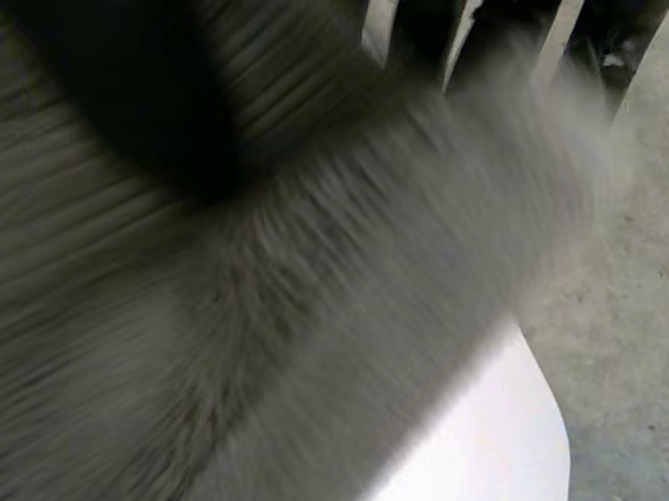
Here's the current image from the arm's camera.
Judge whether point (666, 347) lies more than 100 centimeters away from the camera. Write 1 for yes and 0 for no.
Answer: 0
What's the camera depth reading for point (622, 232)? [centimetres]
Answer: 48.5 centimeters
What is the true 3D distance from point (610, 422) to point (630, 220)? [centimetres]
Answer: 19.0 centimeters
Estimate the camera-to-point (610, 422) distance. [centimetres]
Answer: 54.1 centimeters
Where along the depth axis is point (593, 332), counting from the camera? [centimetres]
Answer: 52.1 centimeters
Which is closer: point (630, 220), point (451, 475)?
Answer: point (451, 475)
